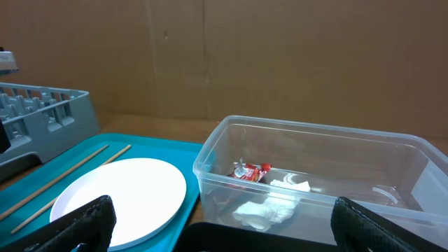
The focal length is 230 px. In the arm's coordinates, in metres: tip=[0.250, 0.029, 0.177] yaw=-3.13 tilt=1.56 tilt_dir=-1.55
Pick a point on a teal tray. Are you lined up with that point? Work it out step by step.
Teal tray: at (178, 152)
Where the gripper would land if lowered vertically: below the picture
Gap right in the picture ~ -0.095 m
Gap up in the picture ~ 0.338 m
Picture right, in the arm's axes = (cos(yaw), sin(yaw)) = (cos(-3.13), sin(-3.13)) = (-1.000, -0.012)
Picture up, in the arm's axes = (-sin(yaw), cos(yaw)) = (0.012, -1.000)
Move = gap right * picture right + gap up * picture up = -0.095 * (-1.000, -0.012) + 0.338 * (0.012, -1.000) = (0.099, -0.337) m
New position = tip + move = (0.250, 0.029) + (0.099, -0.337) = (0.349, -0.308) m
Distance to move = sqrt(0.099**2 + (-0.337)**2) = 0.351 m
Lined up (within 0.02 m)? 0.351 >= 0.02, so no
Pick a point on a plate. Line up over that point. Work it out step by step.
Plate: at (143, 184)
Where the gripper would land if lowered vertically: below the picture
Gap right in the picture ~ -0.131 m
Gap up in the picture ~ 0.228 m
Picture right, in the arm's axes = (cos(yaw), sin(yaw)) = (cos(-3.13), sin(-3.13)) = (-1.000, -0.012)
Picture up, in the arm's axes = (-sin(yaw), cos(yaw)) = (0.012, -1.000)
Move = gap right * picture right + gap up * picture up = -0.131 * (-1.000, -0.012) + 0.228 * (0.012, -1.000) = (0.134, -0.226) m
New position = tip + move = (0.250, 0.029) + (0.134, -0.226) = (0.384, -0.197) m
Distance to move = sqrt(0.134**2 + (-0.226)**2) = 0.263 m
Lined up before moving (within 0.02 m)? 0.263 >= 0.02, so no
